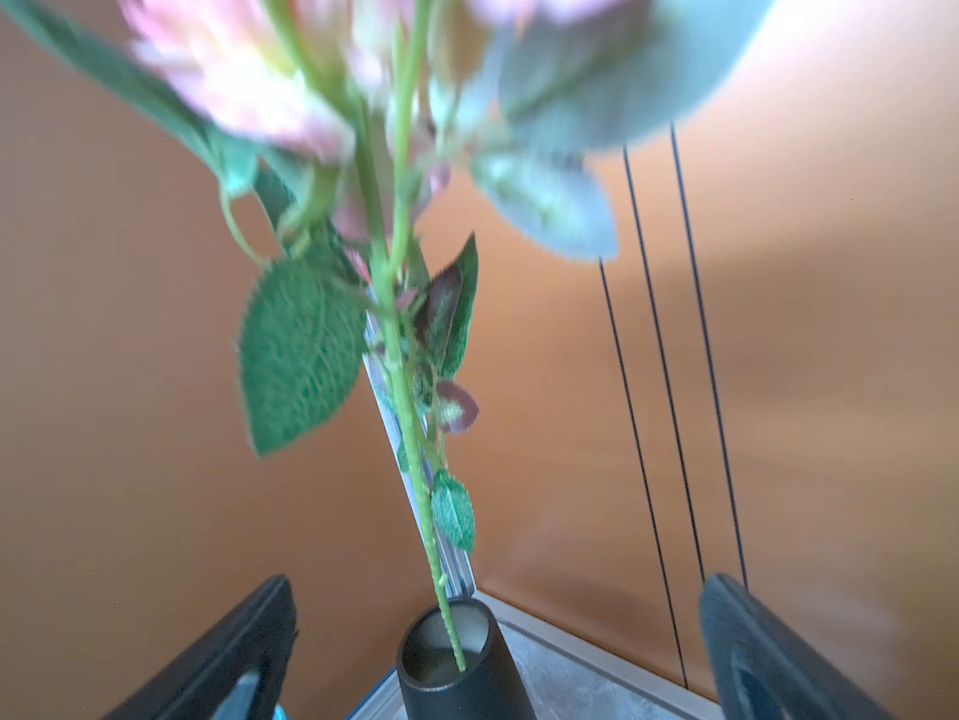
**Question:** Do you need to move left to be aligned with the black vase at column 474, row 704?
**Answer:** Yes

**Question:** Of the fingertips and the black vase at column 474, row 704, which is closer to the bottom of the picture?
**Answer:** The black vase at column 474, row 704

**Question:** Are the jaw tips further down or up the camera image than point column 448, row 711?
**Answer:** Up

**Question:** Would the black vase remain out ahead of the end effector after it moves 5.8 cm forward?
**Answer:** Yes

